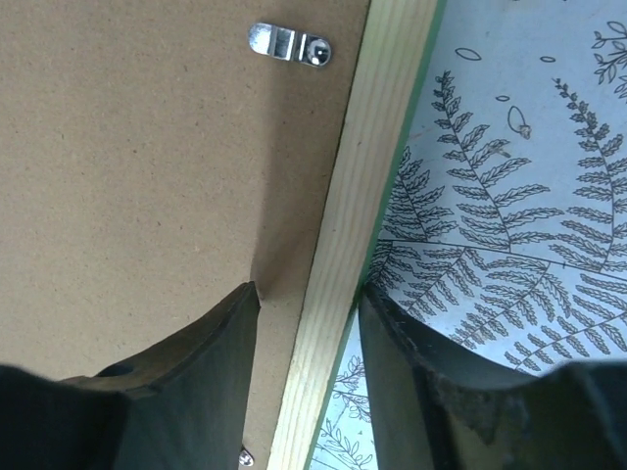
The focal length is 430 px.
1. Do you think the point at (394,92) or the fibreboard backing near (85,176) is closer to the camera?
point at (394,92)
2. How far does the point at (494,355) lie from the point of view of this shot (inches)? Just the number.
5.7
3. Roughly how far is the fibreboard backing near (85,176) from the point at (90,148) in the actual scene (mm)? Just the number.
13
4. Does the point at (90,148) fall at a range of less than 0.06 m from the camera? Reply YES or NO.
NO
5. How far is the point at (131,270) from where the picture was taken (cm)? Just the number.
17.8
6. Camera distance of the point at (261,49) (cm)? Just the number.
12.4
